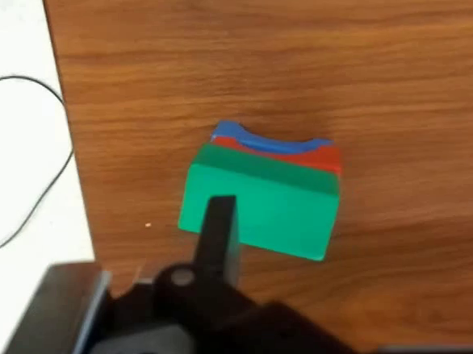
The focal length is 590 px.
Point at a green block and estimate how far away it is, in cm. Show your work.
Pixel: (287, 193)
Opposite edges: (186, 184), (334, 219)
Apparent span = sqrt((334 - 186)^2 + (219 - 184)^2) = 152 px
Actual span: about 5.8 cm
Distance from the camera = focal length * actual span / apparent span = 590 * 5.8 / 152 = 22.5 cm
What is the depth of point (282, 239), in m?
0.23
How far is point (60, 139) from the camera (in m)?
1.04
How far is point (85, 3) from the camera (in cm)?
29.1
